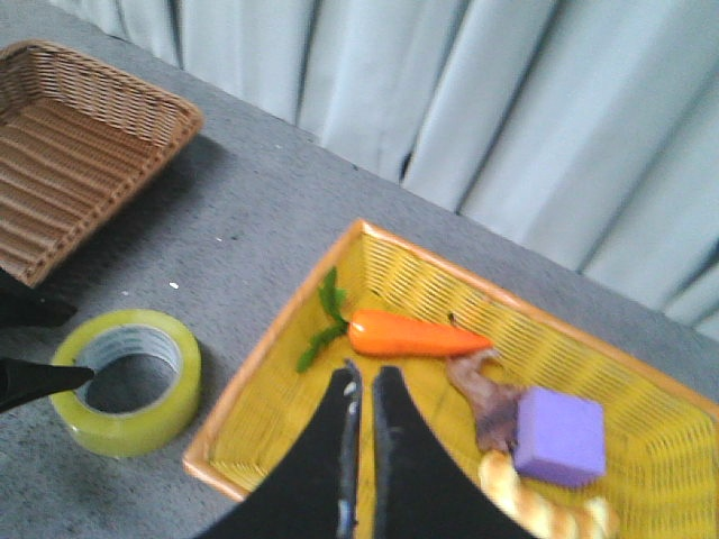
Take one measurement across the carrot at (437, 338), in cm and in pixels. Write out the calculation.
Real size ≈ 14.0 cm
Edge pixels: (348, 330), (493, 344)
Size in pixels = √((493 - 348)² + (344 - 330)²) = 146 px
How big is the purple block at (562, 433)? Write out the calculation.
Real size ≈ 7.2 cm
Edge pixels: (557, 483), (566, 395)
Size in pixels = √((566 - 557)² + (483 - 395)²) = 88 px
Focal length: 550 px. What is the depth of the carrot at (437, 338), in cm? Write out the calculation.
Distance from the camera = focal length · real size / size in pixels = 550 · 14.0 / 146 = 52.7 cm
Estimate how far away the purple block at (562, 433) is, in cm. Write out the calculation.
Distance from the camera = focal length · real size / size in pixels = 550 · 7.2 / 88 = 45.0 cm
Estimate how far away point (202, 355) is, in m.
0.504
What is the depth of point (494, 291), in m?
0.525
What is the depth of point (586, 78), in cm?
51.4
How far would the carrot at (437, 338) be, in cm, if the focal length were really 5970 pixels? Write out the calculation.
Distance from the camera = focal length · real size / size in pixels = 5970 · 14.0 / 146 = 572.5 cm
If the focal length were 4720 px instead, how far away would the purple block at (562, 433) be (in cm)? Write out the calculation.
Distance from the camera = focal length · real size / size in pixels = 4720 · 7.2 / 88 = 386.2 cm
